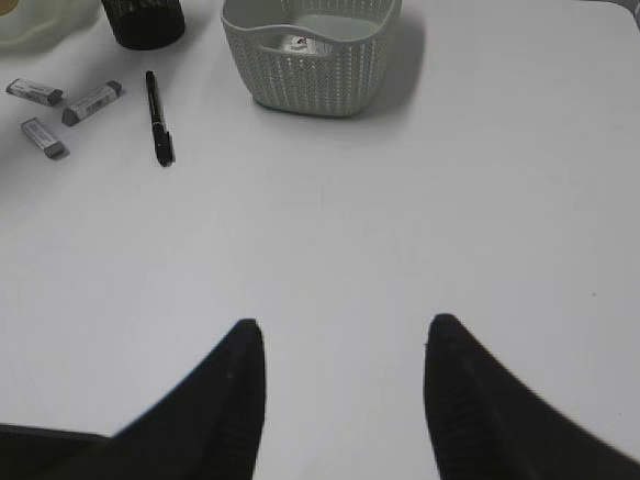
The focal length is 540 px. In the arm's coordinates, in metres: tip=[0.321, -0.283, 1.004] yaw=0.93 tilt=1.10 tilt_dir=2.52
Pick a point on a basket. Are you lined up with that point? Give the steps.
Basket: pixel (311, 57)
Where the gripper would land, going straight down: below the image
Gap right in the image ≈ -0.030 m
Gap up in the image ≈ 0.348 m
Image right, in the arm's axes = (cos(yaw), sin(yaw)) = (cos(0.93), sin(0.93)) = (0.598, 0.802)
Image up, in the arm's axes = (-sin(yaw), cos(yaw)) = (-0.802, 0.598)
Move = gap right · image right + gap up · image up = -0.030 · (0.598, 0.802) + 0.348 · (-0.802, 0.598) = (-0.297, 0.184) m
Target = tip + move = (0.321, -0.283) + (-0.297, 0.184) = (0.024, -0.099) m
Length of the move = √((-0.297)² + 0.184²) = 0.349 m
Lined up (within 0.02 m)? 0.349 ≥ 0.02, so no
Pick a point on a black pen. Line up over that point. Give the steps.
Black pen: pixel (161, 137)
Where the gripper would land, going straight down: below the image
Gap right in the image ≈ -0.170 m
Gap up in the image ≈ 0.328 m
Image right, in the arm's axes = (cos(yaw), sin(yaw)) = (cos(0.93), sin(0.93)) = (0.598, 0.802)
Image up, in the arm's axes = (-sin(yaw), cos(yaw)) = (-0.802, 0.598)
Move = gap right · image right + gap up · image up = -0.170 · (0.598, 0.802) + 0.328 · (-0.802, 0.598) = (-0.365, 0.060) m
Target = tip + move = (0.321, -0.283) + (-0.365, 0.060) = (-0.044, -0.223) m
Length of the move = √((-0.365)² + 0.060²) = 0.370 m
Already lined up (within 0.02 m)? 0.370 ≥ 0.02, so no
